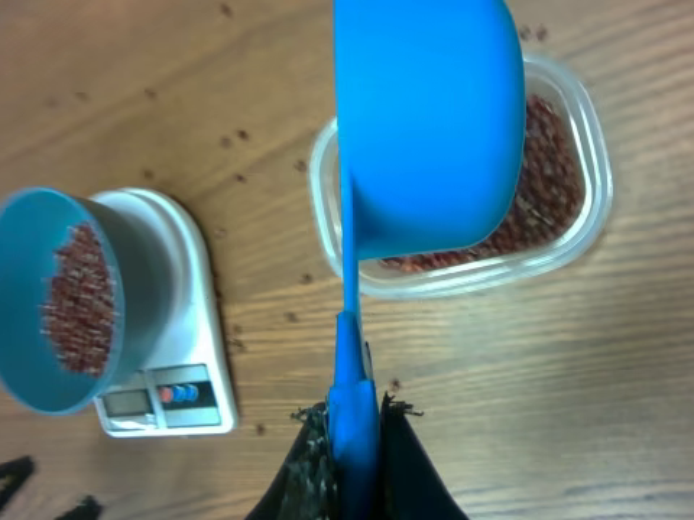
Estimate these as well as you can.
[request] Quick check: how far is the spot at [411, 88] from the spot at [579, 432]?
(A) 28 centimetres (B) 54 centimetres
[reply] (A) 28 centimetres
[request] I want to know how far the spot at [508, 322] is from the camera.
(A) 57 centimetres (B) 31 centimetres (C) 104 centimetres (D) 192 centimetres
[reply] (B) 31 centimetres
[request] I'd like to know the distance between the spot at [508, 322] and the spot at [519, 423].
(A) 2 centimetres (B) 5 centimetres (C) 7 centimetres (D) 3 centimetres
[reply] (C) 7 centimetres
